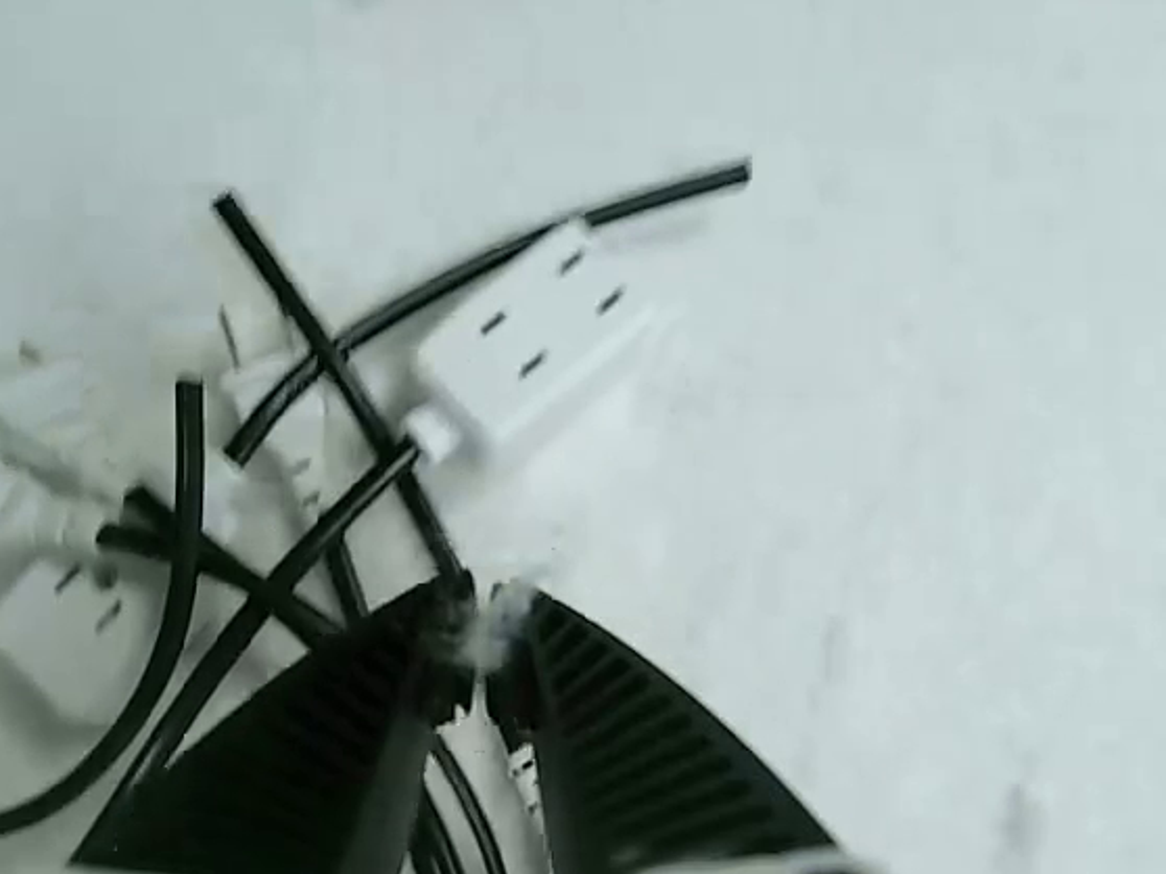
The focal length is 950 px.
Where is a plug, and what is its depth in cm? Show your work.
Position in the image: (510, 362)
Edge pixels: (420, 444), (621, 264)
Size in pixels = sqrt((621 - 420)^2 + (444 - 264)^2) = 270 px
Actual size: about 5.7 cm
Depth = focal length * actual size / size in pixels = 950 * 5.7 / 270 = 20.1 cm
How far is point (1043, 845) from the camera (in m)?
0.185
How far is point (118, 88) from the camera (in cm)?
25.0
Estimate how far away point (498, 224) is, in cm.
23.0
